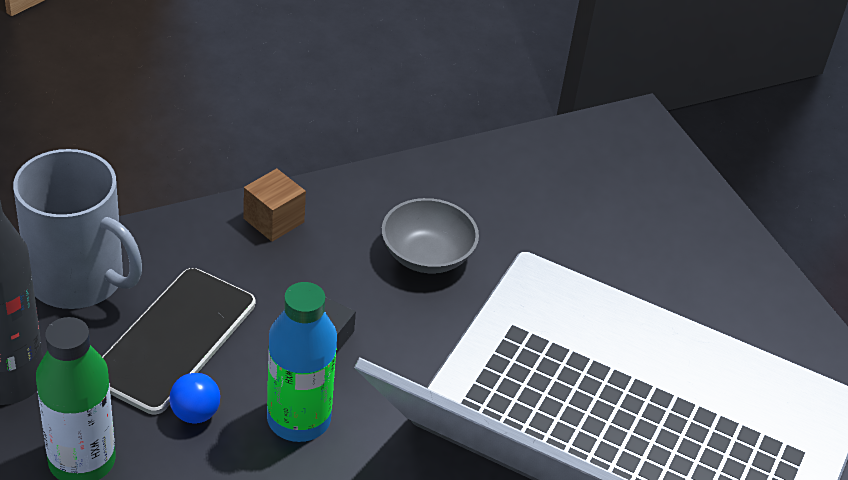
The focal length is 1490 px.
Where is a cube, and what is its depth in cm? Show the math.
Position in the image: (274, 204)
Endpoints: (247, 221), (302, 188)
Size in the image = √((302 - 247)² + (221 - 188)²) = 64 px
Actual size ≈ 6.0 cm
Depth = focal length · actual size / size in the image = 1490 · 6.0 / 64 = 139.7 cm
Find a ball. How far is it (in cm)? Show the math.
Position in the image: (194, 398)
Endpoints: (170, 398), (219, 398)
Size in the image = 219 - 170 = 49 px
Actual size ≈ 3.8 cm
Depth = focal length · actual size / size in the image = 1490 · 3.8 / 49 = 115.6 cm
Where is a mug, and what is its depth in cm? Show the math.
Position in the image: (75, 241)
Endpoints: (57, 150), (94, 304)
Size in the image = √((94 - 57)² + (304 - 150)²) = 158 px
Actual size ≈ 13.3 cm
Depth = focal length · actual size / size in the image = 1490 · 13.3 / 158 = 125.4 cm
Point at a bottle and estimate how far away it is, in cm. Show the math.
Position in the image: (75, 404)
Endpoints: (39, 402), (109, 395)
Size in the image = √((109 - 39)² + (402 - 395)²) = 70 px
Actual size ≈ 4.9 cm
Depth = focal length · actual size / size in the image = 1490 · 4.9 / 70 = 104.3 cm
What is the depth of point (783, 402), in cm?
124.1
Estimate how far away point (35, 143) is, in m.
2.436
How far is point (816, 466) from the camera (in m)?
1.196
